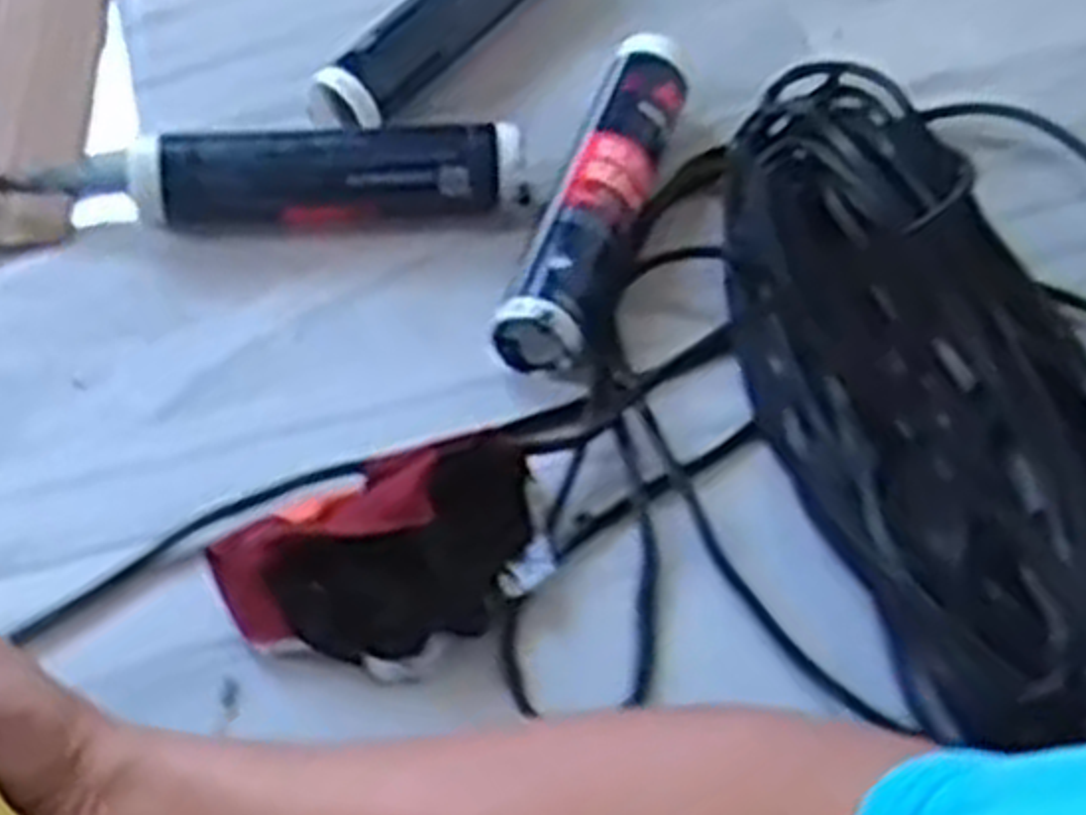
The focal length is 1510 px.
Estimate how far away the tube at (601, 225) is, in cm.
82.6
